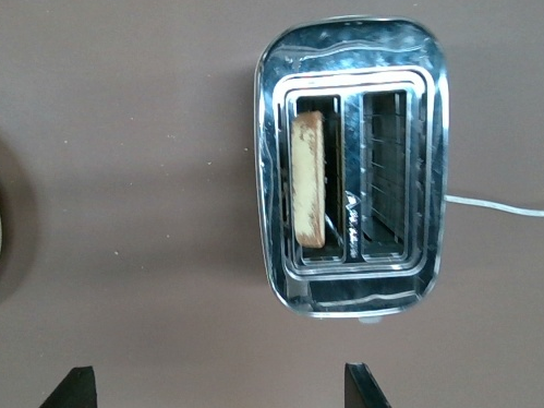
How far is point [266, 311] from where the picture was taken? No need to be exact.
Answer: 0.57 m
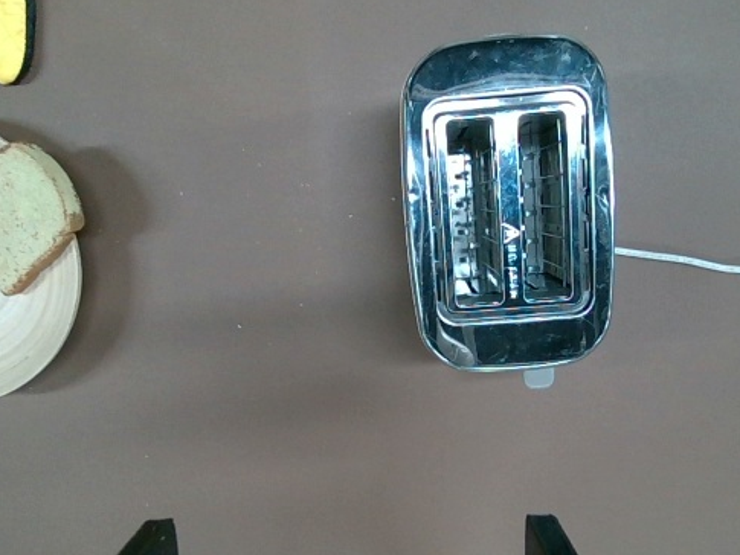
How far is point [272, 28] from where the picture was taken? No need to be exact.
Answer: 0.62 m
